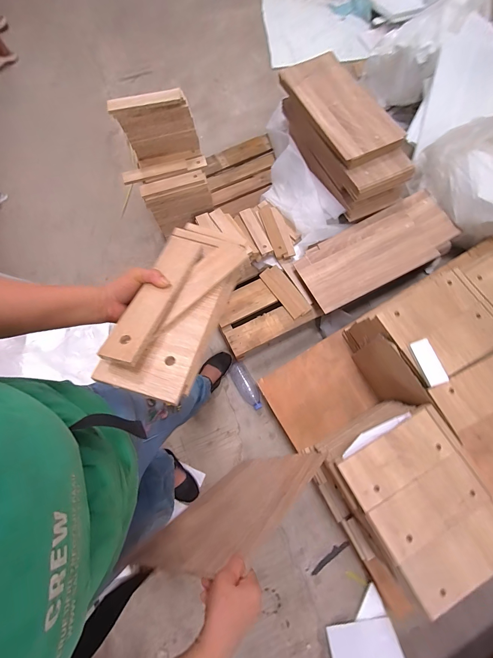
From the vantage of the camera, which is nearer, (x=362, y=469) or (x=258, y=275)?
(x=362, y=469)

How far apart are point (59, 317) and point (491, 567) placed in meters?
1.027

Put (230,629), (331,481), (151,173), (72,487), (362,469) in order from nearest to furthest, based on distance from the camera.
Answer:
1. (72,487)
2. (230,629)
3. (362,469)
4. (331,481)
5. (151,173)

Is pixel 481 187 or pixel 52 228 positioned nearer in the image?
pixel 481 187

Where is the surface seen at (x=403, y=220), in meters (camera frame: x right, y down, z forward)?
(0.626, -0.434, 1.189)

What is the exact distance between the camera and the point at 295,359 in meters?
1.114

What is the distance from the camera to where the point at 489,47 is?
1.266m

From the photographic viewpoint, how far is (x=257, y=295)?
119.0 centimetres

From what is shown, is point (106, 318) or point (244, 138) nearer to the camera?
point (106, 318)

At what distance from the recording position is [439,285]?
87.3 cm

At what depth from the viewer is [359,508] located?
30.04 inches

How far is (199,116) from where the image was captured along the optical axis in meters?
1.613

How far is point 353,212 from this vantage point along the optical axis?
3.884 feet

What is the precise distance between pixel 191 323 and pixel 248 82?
6.082ft

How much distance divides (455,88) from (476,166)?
0.638 meters

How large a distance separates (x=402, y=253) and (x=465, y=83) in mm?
917

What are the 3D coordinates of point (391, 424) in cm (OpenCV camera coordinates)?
(37.9, 24.9, 77.7)

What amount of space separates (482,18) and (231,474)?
2082mm

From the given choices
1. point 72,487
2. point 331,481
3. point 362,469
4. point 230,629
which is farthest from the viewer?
point 331,481

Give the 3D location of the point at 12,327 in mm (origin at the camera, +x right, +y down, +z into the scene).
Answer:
(-294, -1, 374)

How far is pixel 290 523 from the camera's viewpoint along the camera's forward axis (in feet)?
3.522

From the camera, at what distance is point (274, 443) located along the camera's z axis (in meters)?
1.118

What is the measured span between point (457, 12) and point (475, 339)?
4.924ft
